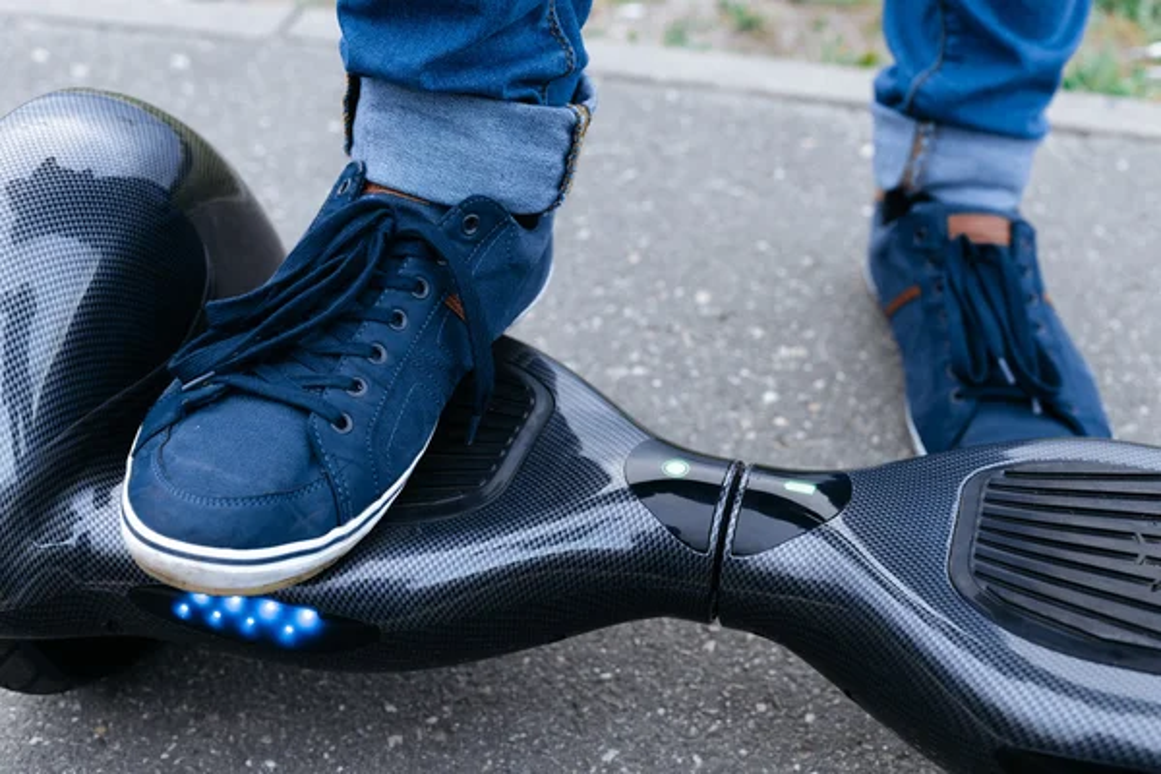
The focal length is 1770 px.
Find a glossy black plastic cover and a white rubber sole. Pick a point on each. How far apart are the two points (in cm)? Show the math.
Glossy black plastic cover: pixel (784, 506), depth ~ 80.5 cm
White rubber sole: pixel (246, 564), depth ~ 75.7 cm
Difference across the image ~ 23.6 cm
Depth difference = 80.5 - 75.7 = 4.8 cm
Distance = sqrt(difference across the image**2 + depth difference**2) = sqrt(23.6**2 + 4.8**2) = 24.1 cm
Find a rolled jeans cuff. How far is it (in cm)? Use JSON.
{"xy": [467, 144], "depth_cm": 83.4}
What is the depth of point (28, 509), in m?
0.797
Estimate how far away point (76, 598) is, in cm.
79.9
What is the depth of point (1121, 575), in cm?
76.7
